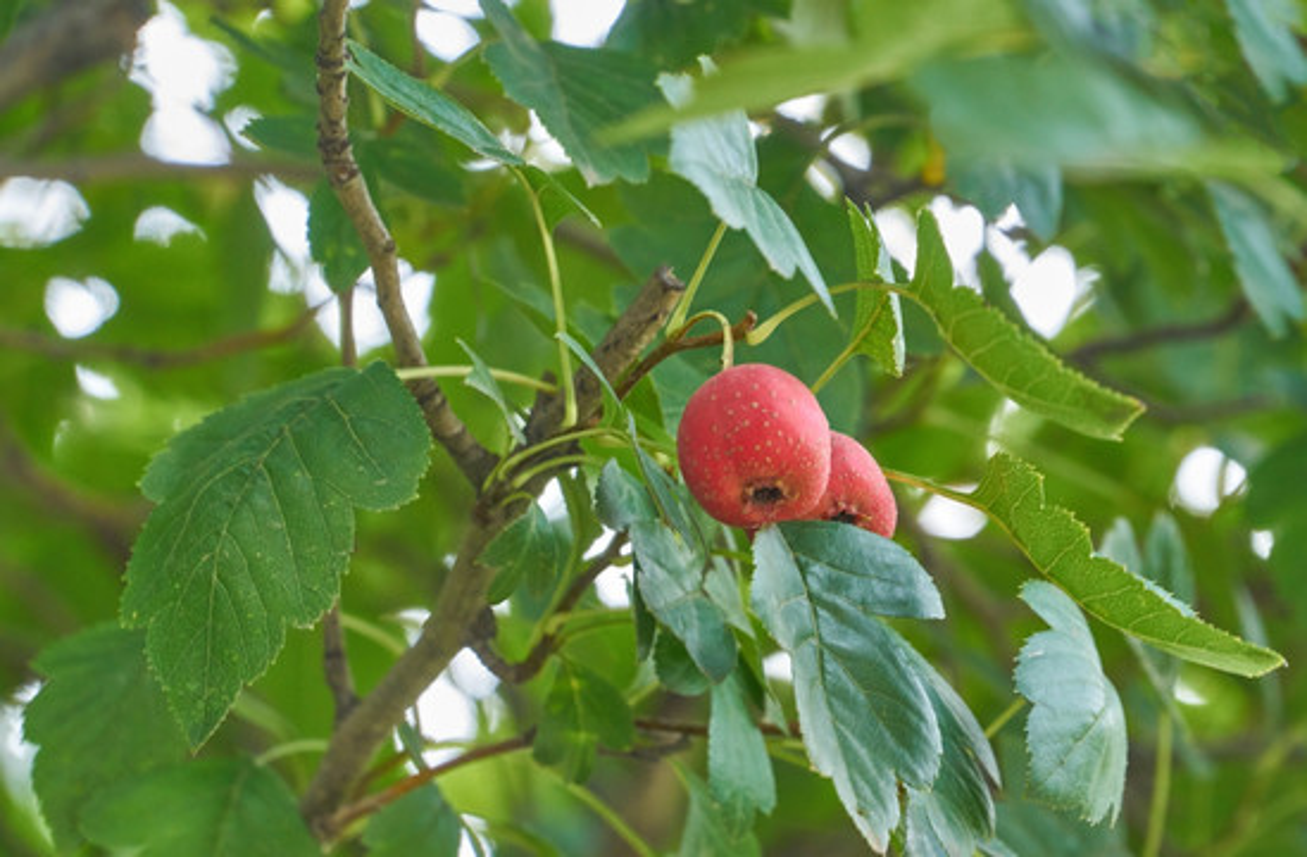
Q1. How far into the scene is the green stem at pixel x=558, y=305, counting from the camera (centimeters)? Leave out the unit.
A1. 35.0

Q2. What's the as-the-crow-flies distance from the spot at x=67, y=691 to the spot at x=598, y=82 (centimeters)? Leave out the unit.
A2. 14.1

Q3. Estimate depth: the twig at pixel x=613, y=351. I need it in centimeters. Leave out the unit.
A3. 34.3

Q4. From where this photo was taken, how far away is the green leaf at pixel x=260, y=527 (centimeters)? Leave out the unit.
A4. 34.7

Q5. Tell me the distance between the camera and the small red fruit at pixel x=755, y=446. I need it in centimeters. Leave out the unit.
A5. 31.6

Q6. Depth of the spot at x=67, y=691 from the viewer (centimeters)? Leave out the unit.
A6. 41.7

